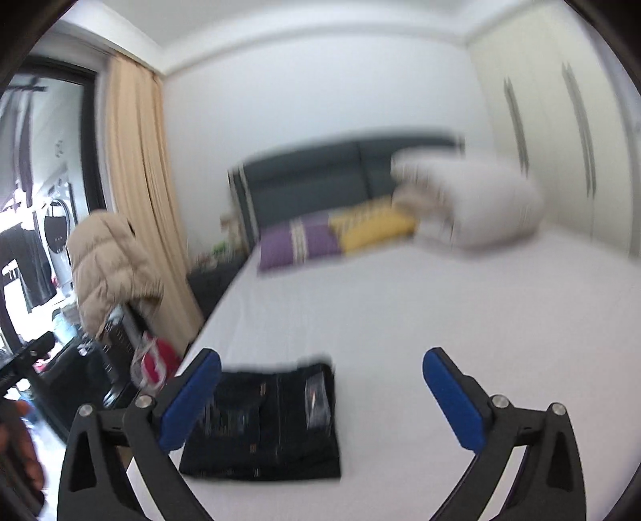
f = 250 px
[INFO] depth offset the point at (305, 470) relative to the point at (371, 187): -1.53 m
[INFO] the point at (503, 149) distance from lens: 1.75 m
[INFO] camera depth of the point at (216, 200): 1.70 m
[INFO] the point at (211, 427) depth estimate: 0.32 m
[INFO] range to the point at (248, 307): 0.76 m
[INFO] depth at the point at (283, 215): 1.72 m
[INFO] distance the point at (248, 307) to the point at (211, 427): 0.47 m
